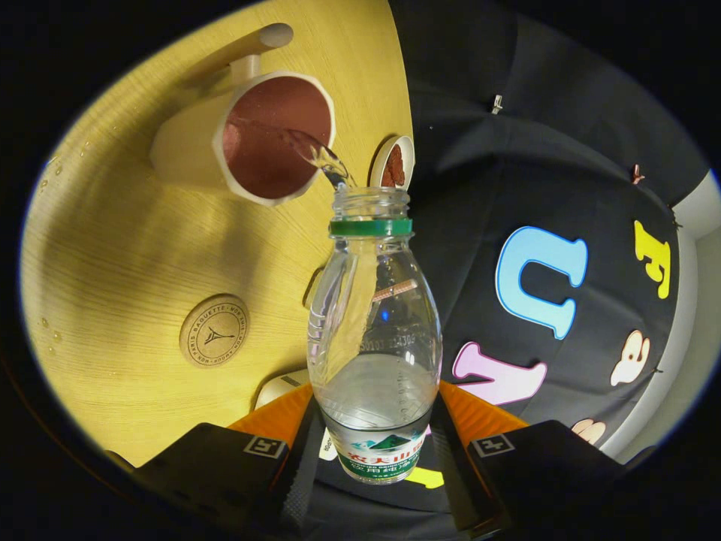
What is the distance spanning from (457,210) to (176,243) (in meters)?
0.69

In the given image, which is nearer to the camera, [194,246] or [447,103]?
[194,246]

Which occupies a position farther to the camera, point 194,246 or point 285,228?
point 285,228

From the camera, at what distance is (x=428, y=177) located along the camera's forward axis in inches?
28.70

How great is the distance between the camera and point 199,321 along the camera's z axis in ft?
0.63

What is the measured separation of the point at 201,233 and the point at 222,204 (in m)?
0.04

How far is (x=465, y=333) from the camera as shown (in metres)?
0.57

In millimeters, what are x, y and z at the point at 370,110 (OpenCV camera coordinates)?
(11, -335, 357)

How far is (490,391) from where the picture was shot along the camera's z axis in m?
0.51

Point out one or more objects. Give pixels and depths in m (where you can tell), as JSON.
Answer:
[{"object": "pale wood-grain table", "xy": [119, 249]}, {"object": "bottle", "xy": [375, 330], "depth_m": 0.089}, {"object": "small dish", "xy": [394, 163], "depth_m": 0.484}]

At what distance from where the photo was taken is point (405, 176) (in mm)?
569

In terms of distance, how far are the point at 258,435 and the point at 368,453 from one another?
59mm

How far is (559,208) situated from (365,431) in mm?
858

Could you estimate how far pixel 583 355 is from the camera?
17.93 inches

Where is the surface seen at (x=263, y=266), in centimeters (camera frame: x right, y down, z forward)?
(-11.1, -0.6, 26.5)

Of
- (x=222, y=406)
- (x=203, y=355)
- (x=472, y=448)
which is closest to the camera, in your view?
(x=472, y=448)

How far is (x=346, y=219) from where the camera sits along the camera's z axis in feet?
0.30

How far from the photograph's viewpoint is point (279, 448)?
6.2cm
